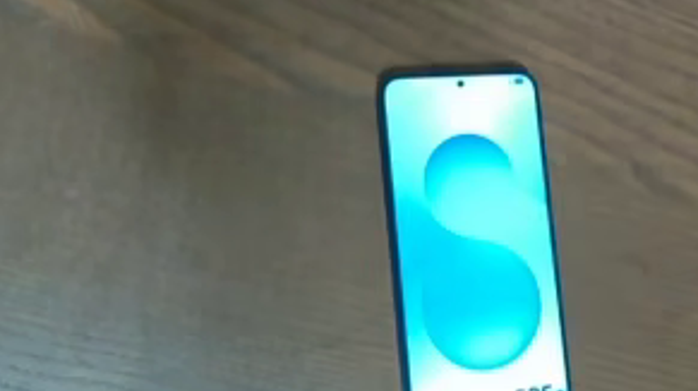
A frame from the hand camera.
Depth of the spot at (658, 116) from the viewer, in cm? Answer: 37.7 centimeters.
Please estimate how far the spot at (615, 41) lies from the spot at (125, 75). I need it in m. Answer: 0.230 meters.
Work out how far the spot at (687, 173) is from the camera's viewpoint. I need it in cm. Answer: 37.9 centimeters.
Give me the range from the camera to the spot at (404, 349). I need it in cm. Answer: 33.1 centimeters.
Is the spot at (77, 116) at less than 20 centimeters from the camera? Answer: No.
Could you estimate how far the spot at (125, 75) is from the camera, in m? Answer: 0.317 meters.
